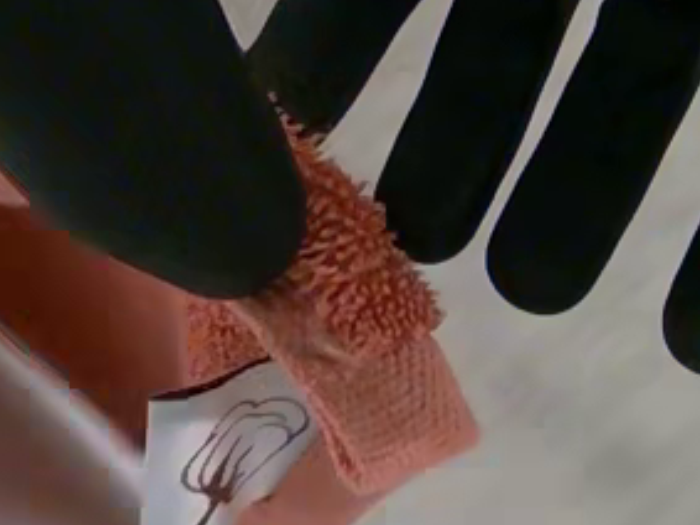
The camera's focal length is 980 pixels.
**the camera and the spot at pixel (431, 142) more than 20 centimeters apart? (yes/no)**
no

**In this picture, how far from the camera is the spot at pixel (429, 184)? A rough figure will do.**
roughly 13 centimeters

**Estimate the camera's range to the spot at pixel (434, 516). A rough figure will do.**
roughly 54 centimeters

**What depth does the camera see the spot at pixel (377, 130) at? A rough figure will do.**
roughly 54 centimeters

**Guess how far the spot at pixel (354, 8) is from the lens. A rough figure will do.**
roughly 13 centimeters

